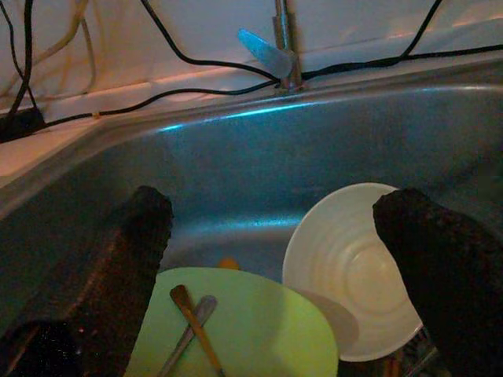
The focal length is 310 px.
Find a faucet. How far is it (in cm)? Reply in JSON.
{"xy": [280, 59], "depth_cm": 34.9}
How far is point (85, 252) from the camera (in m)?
0.066
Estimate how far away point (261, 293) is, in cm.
33.1
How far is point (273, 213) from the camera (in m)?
0.421
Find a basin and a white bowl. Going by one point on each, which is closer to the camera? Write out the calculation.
Basin: at (241, 166), depth ≈ 39.9 cm
White bowl: at (338, 263), depth ≈ 32.2 cm
Comparison: 32.2 < 39.9
Answer: white bowl
